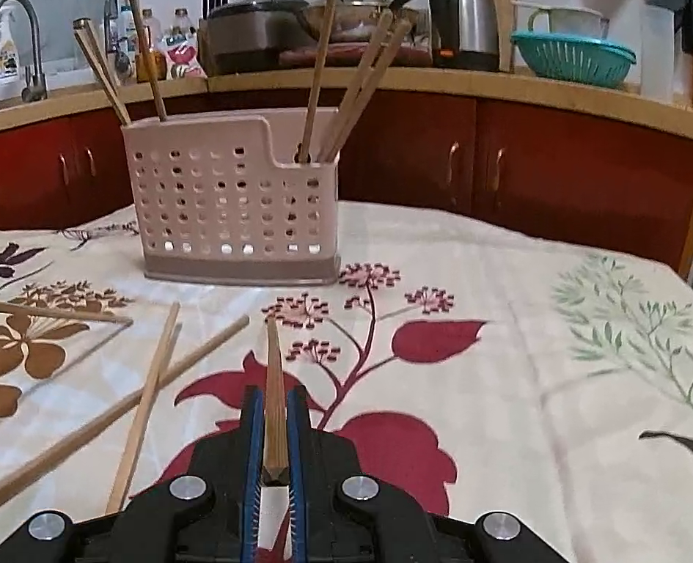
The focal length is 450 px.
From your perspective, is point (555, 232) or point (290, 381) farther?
point (555, 232)

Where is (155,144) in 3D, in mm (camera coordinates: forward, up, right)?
(346, 117, -158)

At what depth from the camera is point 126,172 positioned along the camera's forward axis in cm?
95.3

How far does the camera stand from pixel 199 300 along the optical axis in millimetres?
370

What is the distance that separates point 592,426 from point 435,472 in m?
0.109

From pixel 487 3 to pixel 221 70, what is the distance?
2.548 feet

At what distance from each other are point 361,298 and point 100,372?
214 millimetres

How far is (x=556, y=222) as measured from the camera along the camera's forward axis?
26.61 inches

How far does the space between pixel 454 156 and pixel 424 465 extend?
2.032 feet

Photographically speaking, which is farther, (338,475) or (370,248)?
(370,248)

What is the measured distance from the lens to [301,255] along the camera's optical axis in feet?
1.270

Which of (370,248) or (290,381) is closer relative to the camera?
(290,381)

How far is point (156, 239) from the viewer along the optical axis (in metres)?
0.389

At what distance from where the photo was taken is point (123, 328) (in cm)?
32.3

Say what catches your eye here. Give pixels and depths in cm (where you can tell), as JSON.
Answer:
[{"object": "red-fronted counter", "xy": [531, 98], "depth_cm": 61.3}, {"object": "teal colander", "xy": [573, 56], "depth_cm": 77.6}, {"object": "kettle", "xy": [466, 17], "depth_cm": 77.5}, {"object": "wooden chopstick", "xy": [18, 308]}, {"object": "pink perforated utensil holder", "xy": [234, 204], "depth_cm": 36.5}]

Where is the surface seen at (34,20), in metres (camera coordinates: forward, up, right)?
(0.948, 0.804, -0.897)

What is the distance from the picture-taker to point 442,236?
1.768 feet

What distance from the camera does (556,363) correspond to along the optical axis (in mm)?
297
